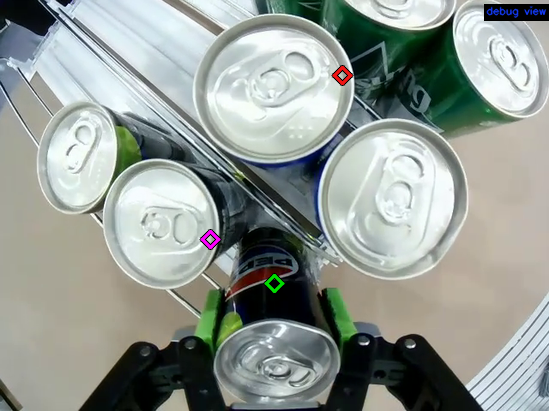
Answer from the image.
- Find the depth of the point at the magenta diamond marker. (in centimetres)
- 11.6 cm
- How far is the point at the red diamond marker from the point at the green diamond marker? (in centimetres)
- 8.5 cm
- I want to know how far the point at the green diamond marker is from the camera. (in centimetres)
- 12.6 cm
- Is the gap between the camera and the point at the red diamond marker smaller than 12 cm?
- yep
